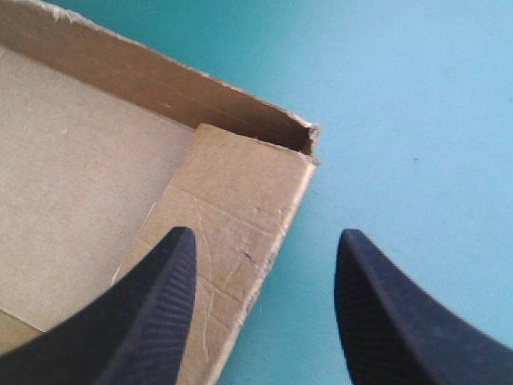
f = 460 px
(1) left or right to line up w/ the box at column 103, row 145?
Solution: Confirmed: left.
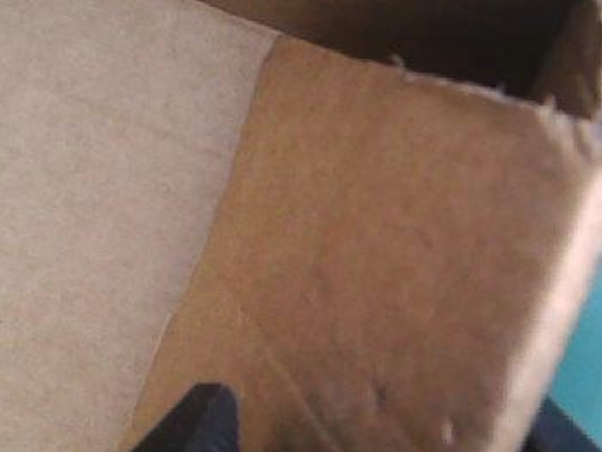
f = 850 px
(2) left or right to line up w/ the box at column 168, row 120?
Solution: Confirmed: left.
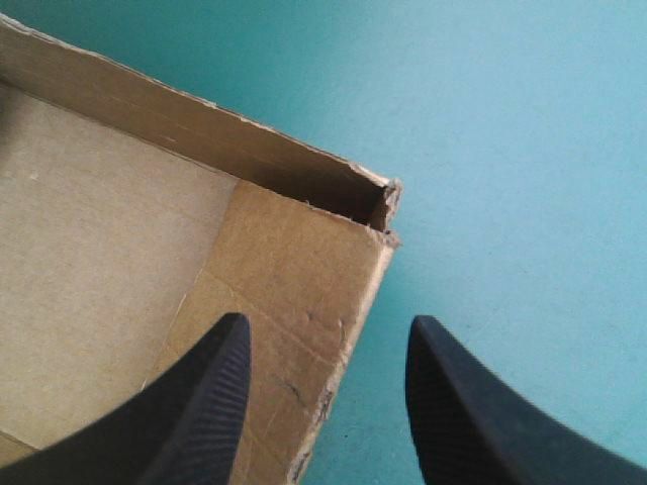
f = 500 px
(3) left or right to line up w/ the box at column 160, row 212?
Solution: Confirmed: left.
